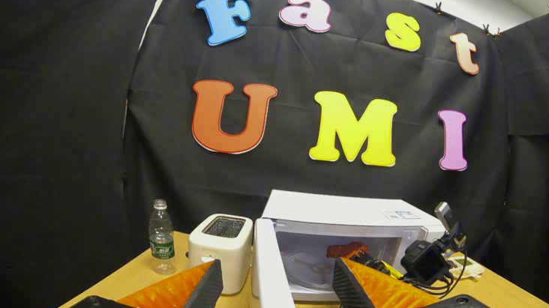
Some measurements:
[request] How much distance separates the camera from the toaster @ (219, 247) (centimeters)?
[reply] 43.2 cm
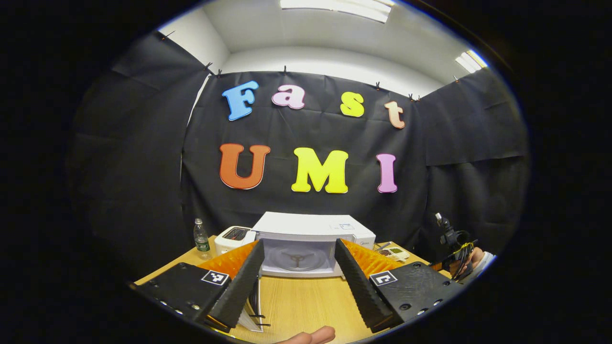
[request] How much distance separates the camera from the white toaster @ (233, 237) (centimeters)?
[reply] 47.9 cm
